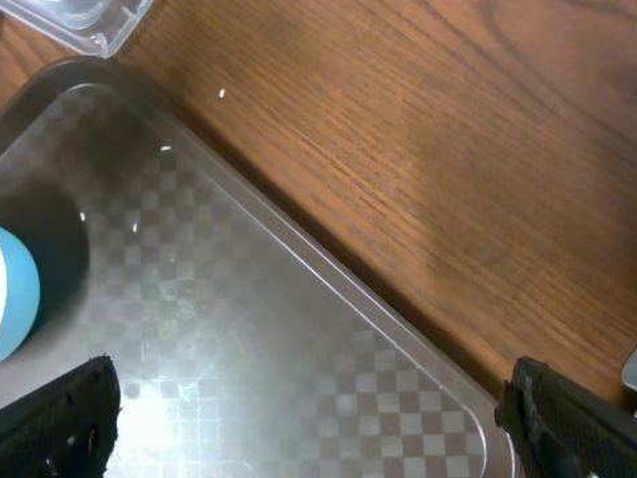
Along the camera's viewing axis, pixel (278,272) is 11 inches out.
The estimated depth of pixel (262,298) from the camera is 11 inches.
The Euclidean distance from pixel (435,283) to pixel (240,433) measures 6 inches.
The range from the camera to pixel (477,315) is 11 inches.
